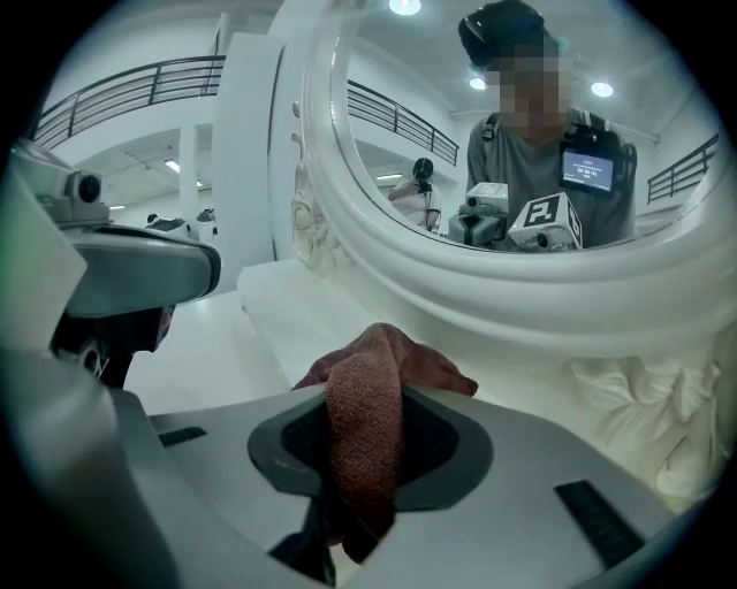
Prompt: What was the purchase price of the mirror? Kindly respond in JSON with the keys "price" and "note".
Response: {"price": null, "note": "The price of the mirror cannot be determined from the photo."}

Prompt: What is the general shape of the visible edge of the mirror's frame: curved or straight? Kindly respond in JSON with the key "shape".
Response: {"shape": "curved"}

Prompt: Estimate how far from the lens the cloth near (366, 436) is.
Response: The cloth near (366, 436) sits about 2.8 inches away.

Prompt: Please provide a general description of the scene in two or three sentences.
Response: A gripper holds a reddish-brown cloth above a white surface, in front of a mirror with an ornate white frame. The mirror reflects a person wearing a dark cap and a grey shirt, whose face is pixelated, along with another person farther back. The surroundings are a bright interior with white walls, ceiling lights and dark railings.

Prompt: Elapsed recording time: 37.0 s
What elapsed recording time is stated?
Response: 37.0 s

